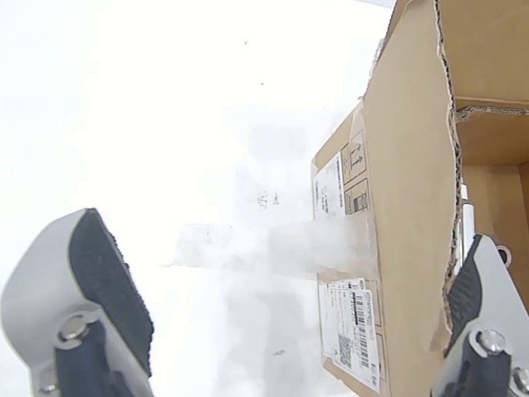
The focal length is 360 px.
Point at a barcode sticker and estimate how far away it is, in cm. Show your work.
Position in the image: (346, 309)
Edges: (342, 280), (353, 376)
Apparent size = sqrt((353 - 342)**2 + (376 - 280)**2) = 97 px
True size ~ 7.9 cm
Distance from the camera = focal length * true size / apparent size = 360 * 7.9 / 97 = 29.3 cm
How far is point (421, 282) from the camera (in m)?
0.176
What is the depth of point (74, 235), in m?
0.091
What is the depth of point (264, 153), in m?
0.411
